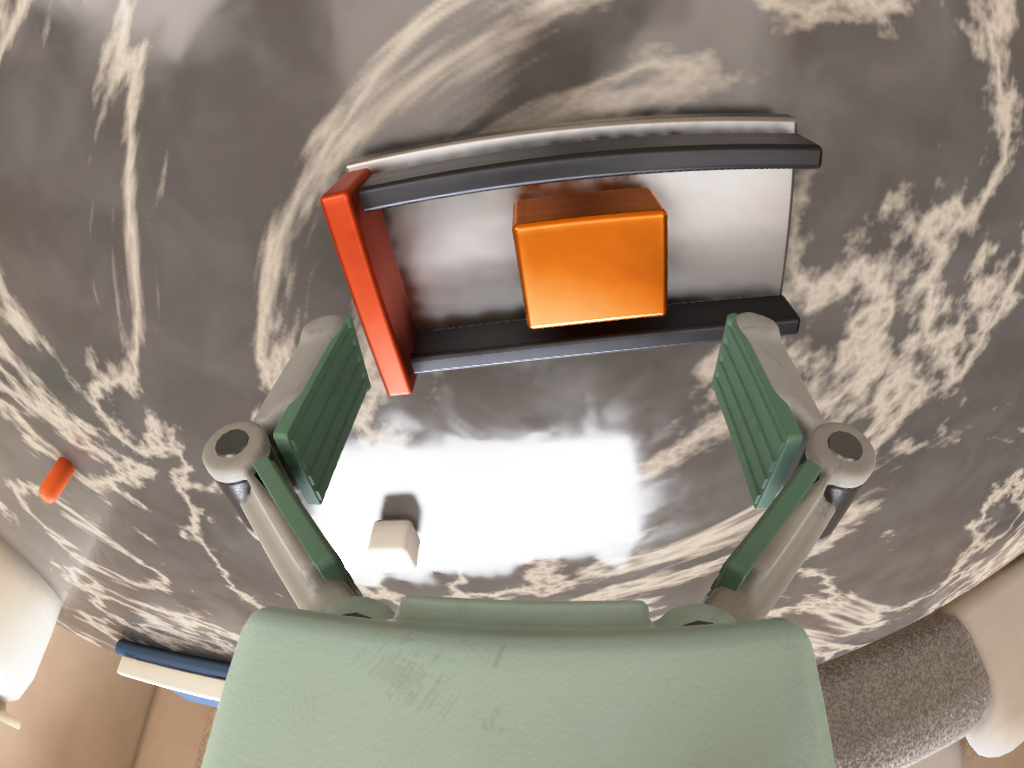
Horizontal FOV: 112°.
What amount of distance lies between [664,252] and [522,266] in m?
0.042

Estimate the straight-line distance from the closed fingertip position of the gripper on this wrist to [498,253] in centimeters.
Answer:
5.2

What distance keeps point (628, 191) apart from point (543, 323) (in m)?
0.050

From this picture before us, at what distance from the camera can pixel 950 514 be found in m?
0.302

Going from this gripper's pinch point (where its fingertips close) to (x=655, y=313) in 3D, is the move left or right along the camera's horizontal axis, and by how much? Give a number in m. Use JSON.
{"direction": "right", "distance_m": 0.038}

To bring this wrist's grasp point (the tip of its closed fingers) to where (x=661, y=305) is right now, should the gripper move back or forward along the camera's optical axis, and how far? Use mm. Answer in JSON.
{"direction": "forward", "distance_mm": 21}

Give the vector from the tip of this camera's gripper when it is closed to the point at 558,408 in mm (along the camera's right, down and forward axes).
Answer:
(14, 20, 99)

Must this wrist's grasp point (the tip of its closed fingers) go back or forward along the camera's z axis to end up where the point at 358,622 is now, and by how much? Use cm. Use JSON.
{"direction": "back", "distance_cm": 8.0}

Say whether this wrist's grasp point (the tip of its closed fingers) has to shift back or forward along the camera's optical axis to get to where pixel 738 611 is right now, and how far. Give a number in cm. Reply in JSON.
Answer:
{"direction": "back", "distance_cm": 6.3}

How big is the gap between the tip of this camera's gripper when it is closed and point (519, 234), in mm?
34

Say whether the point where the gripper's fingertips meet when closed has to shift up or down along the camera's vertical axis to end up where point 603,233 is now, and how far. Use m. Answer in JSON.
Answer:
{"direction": "up", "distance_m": 0.033}

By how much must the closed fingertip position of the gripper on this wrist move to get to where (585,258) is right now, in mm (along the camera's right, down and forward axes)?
(14, -27, 12)

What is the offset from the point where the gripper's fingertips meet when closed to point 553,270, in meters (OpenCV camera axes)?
(0.005, -0.024, 0.015)

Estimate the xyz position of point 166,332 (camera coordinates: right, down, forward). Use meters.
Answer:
(-0.165, -0.025, 0.211)

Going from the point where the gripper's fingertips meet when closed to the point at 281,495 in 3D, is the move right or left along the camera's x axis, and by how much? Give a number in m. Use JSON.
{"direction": "left", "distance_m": 0.049}

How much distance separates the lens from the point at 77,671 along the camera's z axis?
1.488 metres

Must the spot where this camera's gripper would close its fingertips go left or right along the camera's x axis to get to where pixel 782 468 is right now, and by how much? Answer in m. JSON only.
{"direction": "right", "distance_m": 0.049}

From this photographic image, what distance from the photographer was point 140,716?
1760 mm

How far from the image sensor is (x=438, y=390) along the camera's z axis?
0.754 feet

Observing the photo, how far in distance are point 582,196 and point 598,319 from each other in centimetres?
3.9
